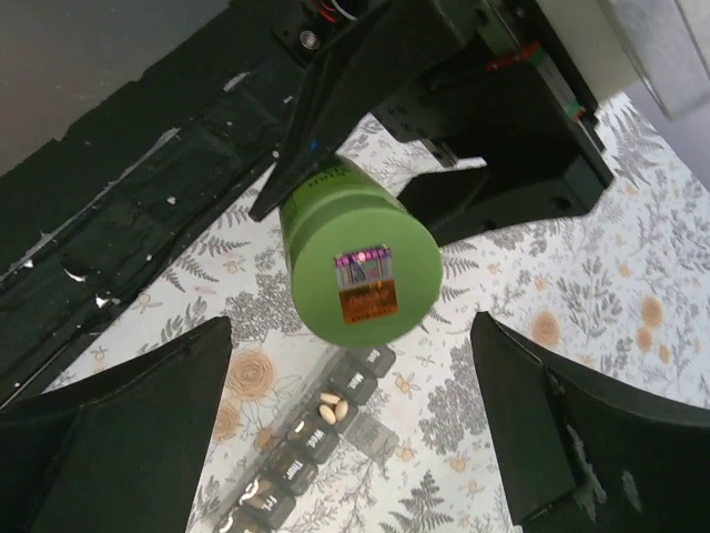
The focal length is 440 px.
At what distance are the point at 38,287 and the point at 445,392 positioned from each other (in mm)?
359

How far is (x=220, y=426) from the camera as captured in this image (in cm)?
34.9

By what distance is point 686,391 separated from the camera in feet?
1.821

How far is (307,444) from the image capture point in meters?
0.350

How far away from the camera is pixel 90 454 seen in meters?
0.072

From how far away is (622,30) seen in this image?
8.8 cm

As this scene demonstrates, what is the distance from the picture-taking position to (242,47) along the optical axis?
412 mm

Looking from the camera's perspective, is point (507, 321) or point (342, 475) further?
point (507, 321)

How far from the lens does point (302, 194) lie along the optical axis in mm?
167

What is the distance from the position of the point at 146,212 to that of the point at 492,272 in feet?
1.130

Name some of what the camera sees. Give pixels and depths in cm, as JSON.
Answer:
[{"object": "dark-lidded compartment strip", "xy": [301, 445], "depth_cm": 34.8}, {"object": "cap", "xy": [361, 279], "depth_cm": 13.8}]

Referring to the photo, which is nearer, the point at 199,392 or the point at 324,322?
the point at 199,392

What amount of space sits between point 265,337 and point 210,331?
0.821 feet

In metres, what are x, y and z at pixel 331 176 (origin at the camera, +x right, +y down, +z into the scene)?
(-0.009, -0.037, 0.170)

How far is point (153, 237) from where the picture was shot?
35.8 cm

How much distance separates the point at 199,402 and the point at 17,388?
27.8 centimetres

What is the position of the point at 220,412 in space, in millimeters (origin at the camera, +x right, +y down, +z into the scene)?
(-109, 114, 351)

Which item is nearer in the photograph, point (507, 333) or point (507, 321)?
point (507, 333)
